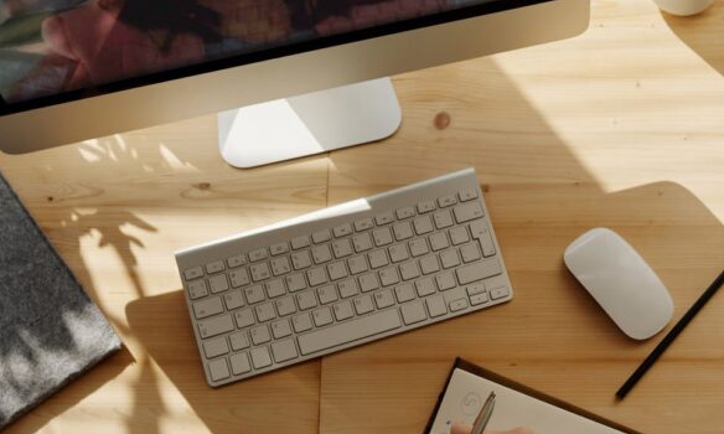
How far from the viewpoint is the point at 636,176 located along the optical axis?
3.00 ft

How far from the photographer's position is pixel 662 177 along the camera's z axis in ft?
2.98

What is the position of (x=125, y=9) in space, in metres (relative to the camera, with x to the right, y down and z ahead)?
(-0.17, -0.16, 0.77)

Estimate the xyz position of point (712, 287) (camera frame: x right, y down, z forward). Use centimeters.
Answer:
(32, 6, 85)

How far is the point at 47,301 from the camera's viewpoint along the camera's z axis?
93cm

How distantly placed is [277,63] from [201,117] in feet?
0.64

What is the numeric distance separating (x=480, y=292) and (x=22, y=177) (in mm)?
466

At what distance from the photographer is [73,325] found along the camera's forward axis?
92 centimetres

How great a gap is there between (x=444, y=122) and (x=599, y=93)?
16 cm

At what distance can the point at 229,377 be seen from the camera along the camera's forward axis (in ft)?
2.87

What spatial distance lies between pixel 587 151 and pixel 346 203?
9.5 inches

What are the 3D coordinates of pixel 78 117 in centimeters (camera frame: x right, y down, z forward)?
(-23, -8, 86)

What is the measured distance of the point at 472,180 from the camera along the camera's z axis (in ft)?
2.97

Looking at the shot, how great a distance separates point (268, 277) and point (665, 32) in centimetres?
48

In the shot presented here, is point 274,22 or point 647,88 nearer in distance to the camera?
point 274,22

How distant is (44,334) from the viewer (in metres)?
0.92

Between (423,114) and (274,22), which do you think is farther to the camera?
(423,114)

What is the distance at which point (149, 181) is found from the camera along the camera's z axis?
3.24 ft

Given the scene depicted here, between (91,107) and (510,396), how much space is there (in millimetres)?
430

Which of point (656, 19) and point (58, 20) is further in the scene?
point (656, 19)

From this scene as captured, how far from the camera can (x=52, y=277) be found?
37.0 inches
